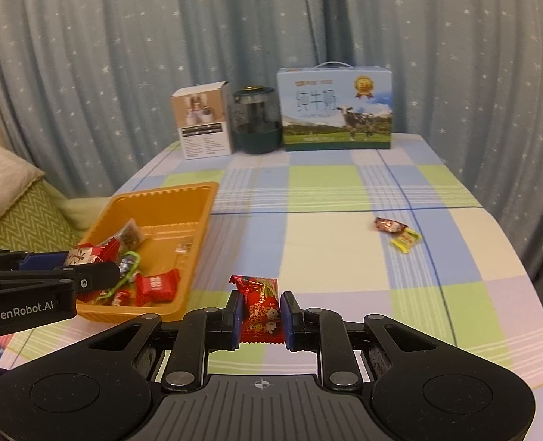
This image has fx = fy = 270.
[request] Report the depth value at point column 73, row 202. No need to be exact.
[reply] Approximately 104 cm.
[request] Report the depth value at point column 181, row 80. No need to be exact.
[reply] Approximately 81 cm.
[request] Report the depth value at point column 267, row 46. No need to be exact.
[reply] Approximately 77 cm.
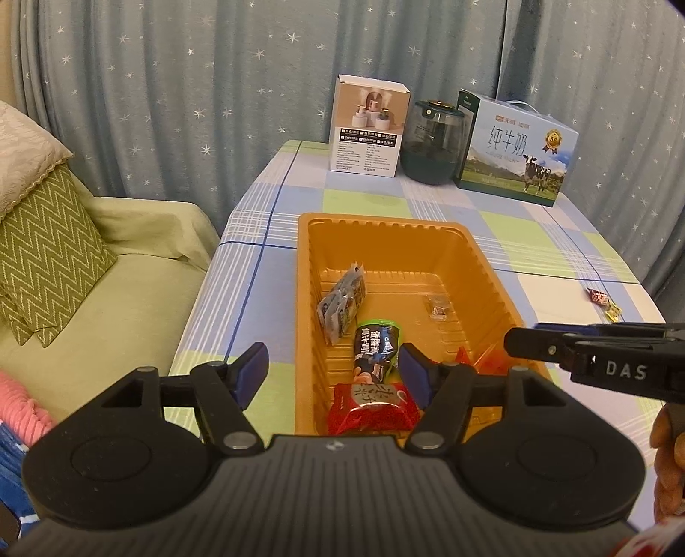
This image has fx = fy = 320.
[request] Report the depth value at point column 559, row 172. No need to be exact.
[reply] Approximately 59 cm.
[request] Report the depth value at point column 225, row 465. No need to be exact.
[reply] Approximately 5 cm.
[request] Report the depth value at point column 300, row 421. No need to be exact.
[reply] Approximately 19 cm.
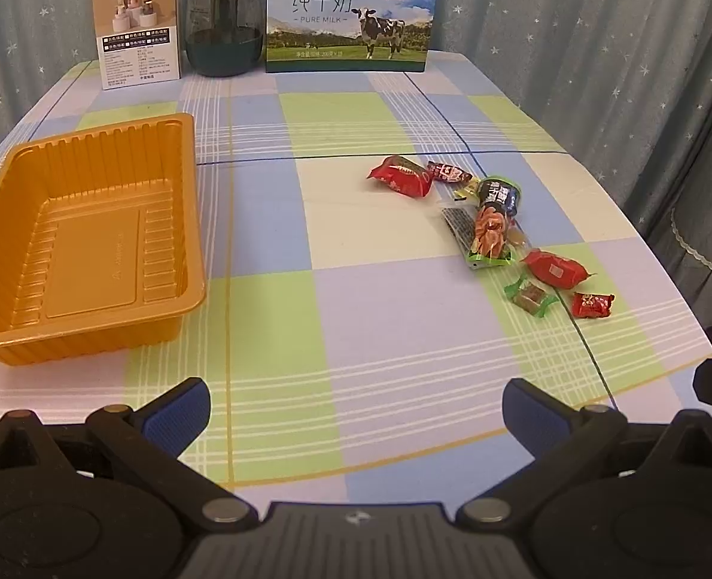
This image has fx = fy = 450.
[request] Report the depth value at point column 690, row 203. No need to be exact.
[reply] Approximately 112 cm.
[request] Report the depth value at point column 95, row 212. No need to be exact.
[reply] Approximately 40 cm.
[request] Report the depth value at point column 453, row 35. No need to be exact.
[reply] Approximately 85 cm.
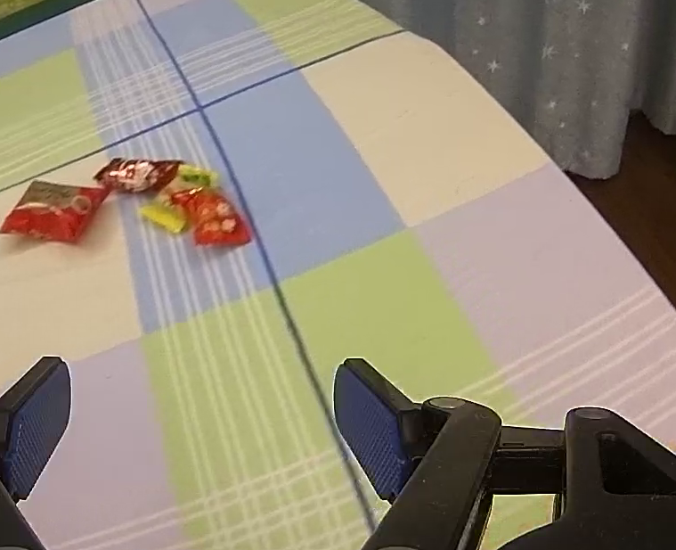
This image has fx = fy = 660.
[request] Report the depth value at point column 500, row 524. No need to be exact.
[reply] Approximately 23 cm.
[request] Report the depth value at point column 265, row 544. No need to be exact.
[reply] Approximately 26 cm.
[request] Report the depth value at point column 488, row 103. No need to be exact.
[reply] Approximately 42 cm.
